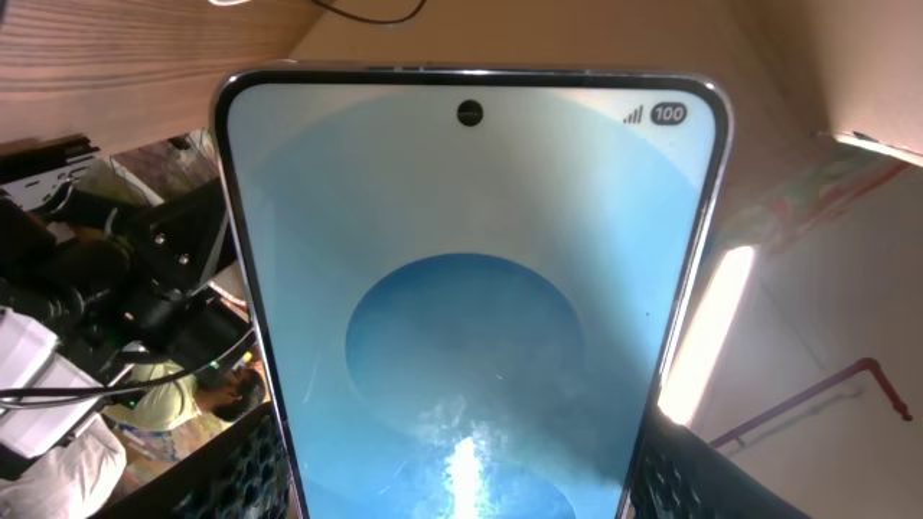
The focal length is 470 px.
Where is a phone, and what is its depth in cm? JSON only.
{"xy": [469, 203], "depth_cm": 7.0}
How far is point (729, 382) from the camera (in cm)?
230.6
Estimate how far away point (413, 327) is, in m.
0.079
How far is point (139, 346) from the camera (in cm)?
42.4
